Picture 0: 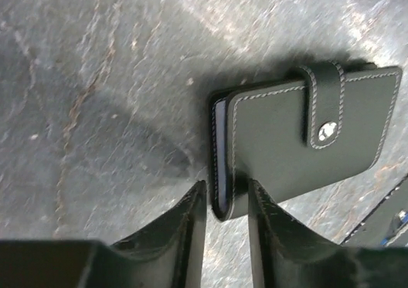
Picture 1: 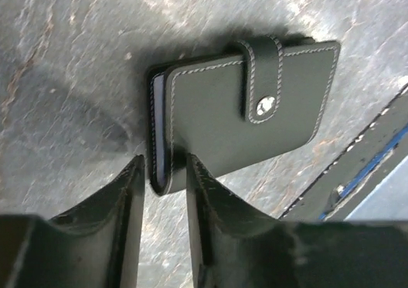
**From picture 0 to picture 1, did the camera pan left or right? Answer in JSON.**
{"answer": "right"}

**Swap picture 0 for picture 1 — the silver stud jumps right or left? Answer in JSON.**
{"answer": "left"}

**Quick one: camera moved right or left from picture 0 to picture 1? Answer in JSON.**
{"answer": "right"}

